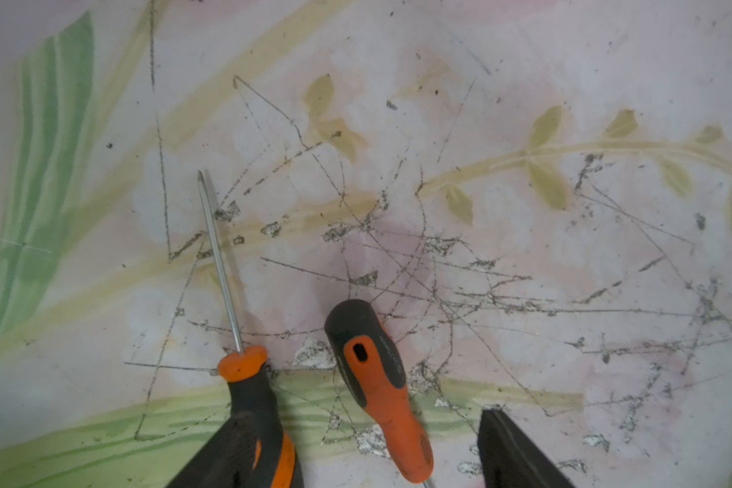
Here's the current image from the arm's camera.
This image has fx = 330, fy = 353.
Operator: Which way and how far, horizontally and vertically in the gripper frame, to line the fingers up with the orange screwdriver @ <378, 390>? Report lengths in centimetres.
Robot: 0.5 to the right and 2.1 down
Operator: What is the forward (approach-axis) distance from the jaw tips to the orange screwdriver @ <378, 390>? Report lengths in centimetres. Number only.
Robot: 3.1
